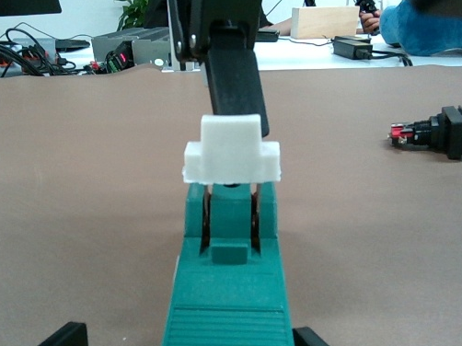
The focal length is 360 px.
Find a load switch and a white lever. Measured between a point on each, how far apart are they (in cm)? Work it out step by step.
Load switch: pixel (226, 327), depth ≈ 11.9 cm
White lever: pixel (232, 150), depth ≈ 14.0 cm
Gap across the image ≈ 6.2 cm
Depth gap = 14.0 − 11.9 = 2.1 cm
Straight-line distance = √(gap across the image² + depth gap²) = √(6.2² + 2.1²) = 6.5 cm
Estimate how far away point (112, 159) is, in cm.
32.0
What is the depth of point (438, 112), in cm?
41.6
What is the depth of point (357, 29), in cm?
112.7
